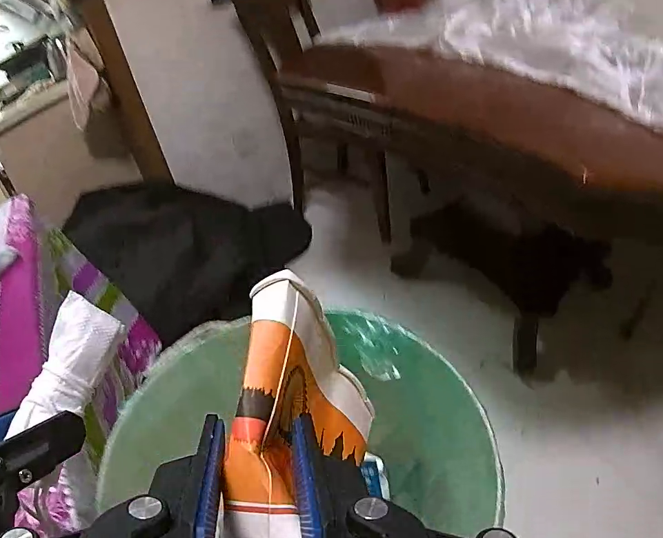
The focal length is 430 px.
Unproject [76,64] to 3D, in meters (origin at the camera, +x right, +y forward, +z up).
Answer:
(-0.806, 1.116, 0.724)

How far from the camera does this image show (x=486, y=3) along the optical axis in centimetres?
85.3

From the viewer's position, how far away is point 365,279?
1.360 m

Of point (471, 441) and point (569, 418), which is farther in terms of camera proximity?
point (569, 418)

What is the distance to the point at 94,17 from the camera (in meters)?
1.025

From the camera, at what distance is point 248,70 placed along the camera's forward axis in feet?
4.720

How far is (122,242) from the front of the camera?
1.260 metres

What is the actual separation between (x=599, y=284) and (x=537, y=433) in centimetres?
59.1

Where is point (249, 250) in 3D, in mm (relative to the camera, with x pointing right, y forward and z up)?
(-267, 1376, 62)

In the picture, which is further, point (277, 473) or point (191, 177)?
point (191, 177)

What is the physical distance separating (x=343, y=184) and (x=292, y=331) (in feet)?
5.704

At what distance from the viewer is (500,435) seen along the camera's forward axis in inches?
34.61

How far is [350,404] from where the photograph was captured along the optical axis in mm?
142

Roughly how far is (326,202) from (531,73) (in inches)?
47.03

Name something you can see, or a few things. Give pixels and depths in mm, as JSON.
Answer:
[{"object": "crushed orange-and-white paper cup", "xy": [288, 394], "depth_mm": 115}, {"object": "mask", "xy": [74, 359], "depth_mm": 142}]

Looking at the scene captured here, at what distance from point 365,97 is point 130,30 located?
0.991 metres

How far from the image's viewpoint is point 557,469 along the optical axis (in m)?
0.787

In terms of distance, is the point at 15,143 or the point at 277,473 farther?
the point at 15,143
